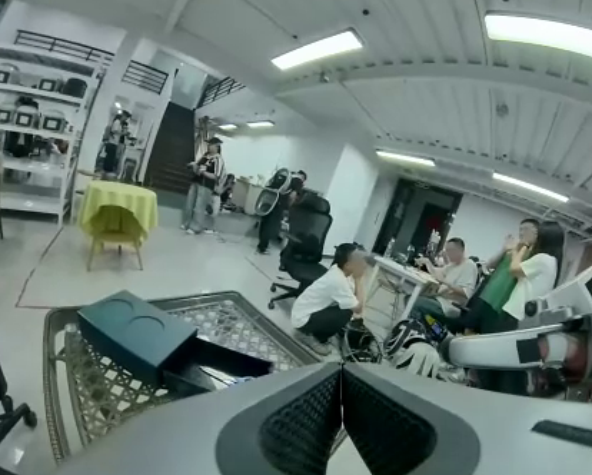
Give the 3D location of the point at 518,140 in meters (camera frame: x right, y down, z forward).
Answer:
(2.781, -1.383, 1.800)

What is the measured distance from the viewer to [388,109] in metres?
2.934

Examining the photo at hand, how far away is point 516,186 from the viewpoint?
2659 mm

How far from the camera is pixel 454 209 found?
12.780ft

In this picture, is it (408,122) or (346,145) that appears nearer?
(408,122)

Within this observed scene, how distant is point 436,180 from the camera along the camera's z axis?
4.129m

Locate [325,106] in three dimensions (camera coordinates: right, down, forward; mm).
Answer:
(450, -2414, 3689)

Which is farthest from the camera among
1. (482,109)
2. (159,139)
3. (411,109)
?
(159,139)

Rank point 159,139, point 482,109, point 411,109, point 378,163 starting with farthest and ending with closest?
point 159,139 > point 378,163 > point 411,109 > point 482,109

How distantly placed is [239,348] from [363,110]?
152.16 inches

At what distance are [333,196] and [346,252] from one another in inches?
112.59

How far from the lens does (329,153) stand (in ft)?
13.498

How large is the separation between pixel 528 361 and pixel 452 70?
98.19 inches

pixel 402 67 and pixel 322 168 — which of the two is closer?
pixel 402 67

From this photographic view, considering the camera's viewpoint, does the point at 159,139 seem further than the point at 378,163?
Yes

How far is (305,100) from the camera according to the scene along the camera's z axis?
3.743 m

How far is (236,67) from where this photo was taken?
10.207 ft

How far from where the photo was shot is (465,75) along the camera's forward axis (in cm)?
134.9

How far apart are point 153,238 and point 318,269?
227.0 centimetres

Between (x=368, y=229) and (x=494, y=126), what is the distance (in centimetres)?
332.9

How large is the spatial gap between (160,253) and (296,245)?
1632 mm

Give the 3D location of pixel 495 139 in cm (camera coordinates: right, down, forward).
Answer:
(266.6, -147.7, 210.5)

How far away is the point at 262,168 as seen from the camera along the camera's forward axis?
213.12 inches
